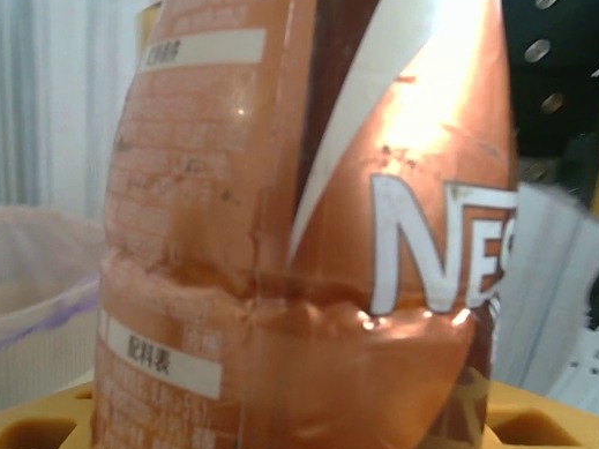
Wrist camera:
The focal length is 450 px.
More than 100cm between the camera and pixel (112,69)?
Nope
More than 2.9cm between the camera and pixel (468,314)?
Yep
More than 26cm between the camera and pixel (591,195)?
Nope
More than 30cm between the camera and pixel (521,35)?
Nope
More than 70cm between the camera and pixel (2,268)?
Nope
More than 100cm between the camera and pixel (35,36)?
Nope
